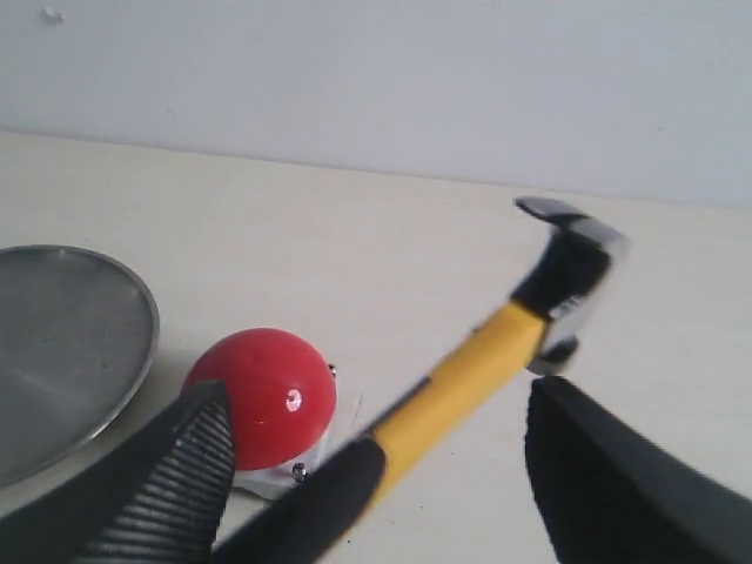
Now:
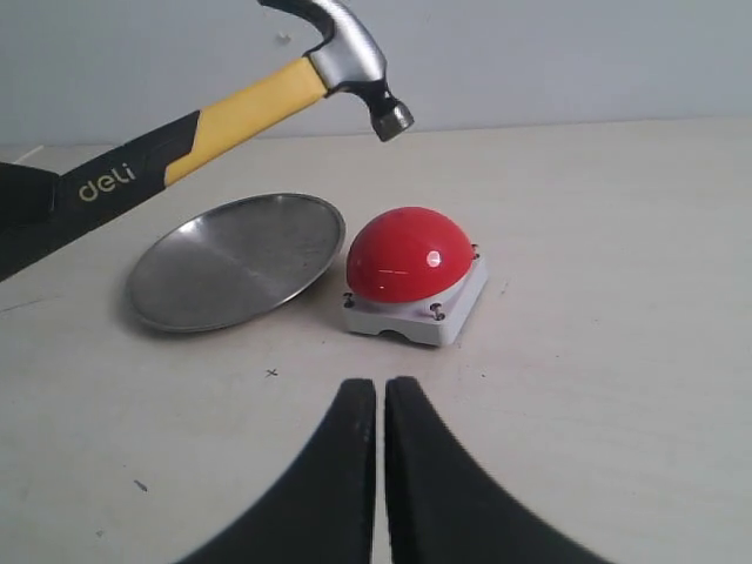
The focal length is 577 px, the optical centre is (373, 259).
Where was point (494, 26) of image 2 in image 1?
[328, 65]
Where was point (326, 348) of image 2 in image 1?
hidden
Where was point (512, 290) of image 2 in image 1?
[368, 410]
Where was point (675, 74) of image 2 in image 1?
[499, 145]
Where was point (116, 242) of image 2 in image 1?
out of view
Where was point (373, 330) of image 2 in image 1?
hidden
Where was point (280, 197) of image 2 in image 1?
[61, 253]
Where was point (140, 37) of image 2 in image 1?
out of view
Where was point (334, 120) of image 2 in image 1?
[119, 128]
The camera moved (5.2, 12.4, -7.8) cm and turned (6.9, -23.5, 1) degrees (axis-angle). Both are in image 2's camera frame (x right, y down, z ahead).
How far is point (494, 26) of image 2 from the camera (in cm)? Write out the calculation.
Same point in image 1: (328, 65)
Lens distortion: small
Without the rotation = (328, 65) rotated by (-6.9, 23.5, -1) degrees = (567, 131)
Parallax in y = 131 - 26 = 105 px
Pixels from centre = 131 - 259 = -128 px
Depth = (focal length · move down - pixels from centre · move ahead) / parallax = (577 · 12.4 - (-128) · (-7.8)) / 105 = (7154.8 - 998.4) / 105 = 6156.4 / 105 = 58.6 cm
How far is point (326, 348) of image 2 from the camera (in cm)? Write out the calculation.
Same point in image 1: hidden, so can't triangulate
Depth by eye ≈ 42.2 cm
